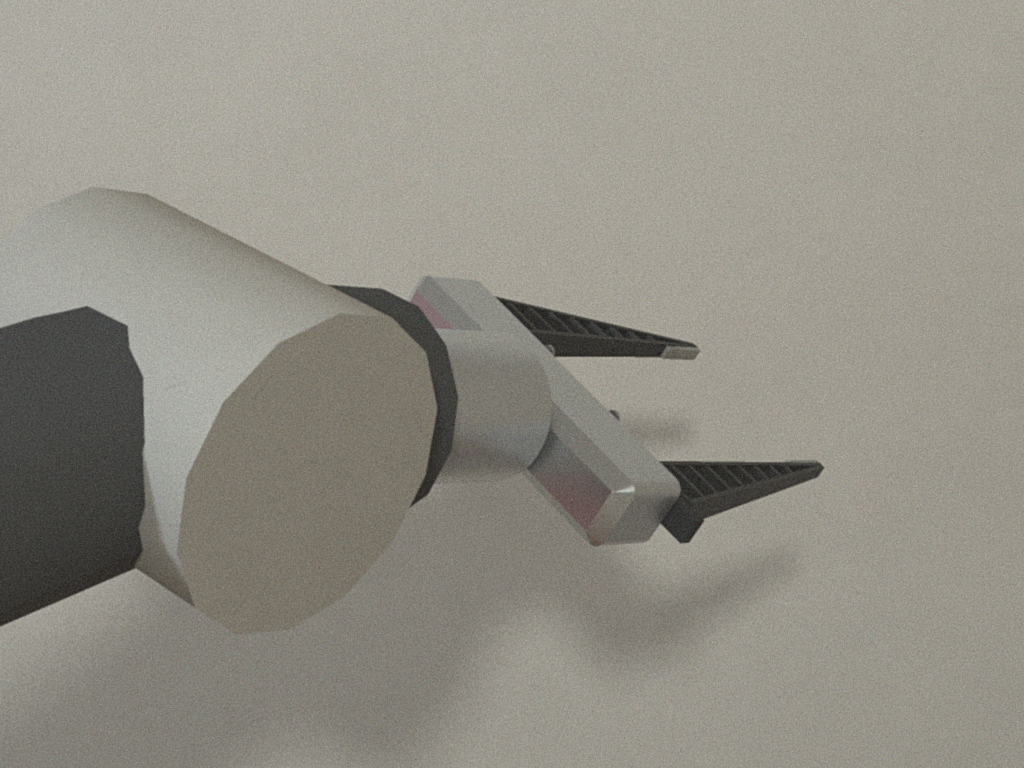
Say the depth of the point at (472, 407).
about 0.61 m

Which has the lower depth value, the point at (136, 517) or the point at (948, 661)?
the point at (136, 517)

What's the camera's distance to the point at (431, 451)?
about 0.58 m

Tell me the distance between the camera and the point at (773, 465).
about 0.73 m

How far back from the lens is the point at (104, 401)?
about 0.50 m

